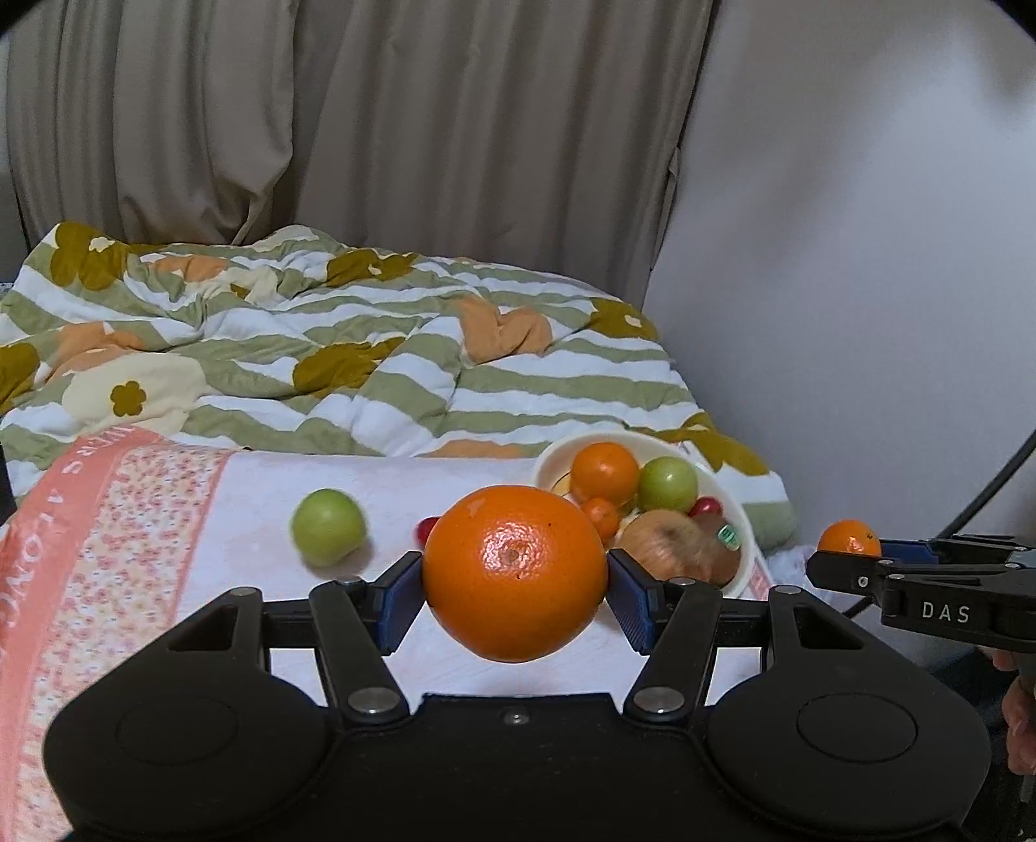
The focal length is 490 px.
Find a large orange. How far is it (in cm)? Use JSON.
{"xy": [516, 568], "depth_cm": 12.8}
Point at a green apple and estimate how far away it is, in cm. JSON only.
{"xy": [329, 527], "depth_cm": 29.7}
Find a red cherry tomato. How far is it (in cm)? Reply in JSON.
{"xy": [706, 504], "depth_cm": 40.5}
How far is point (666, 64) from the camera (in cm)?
100.8
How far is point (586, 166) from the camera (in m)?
1.27
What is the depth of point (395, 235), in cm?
133.6
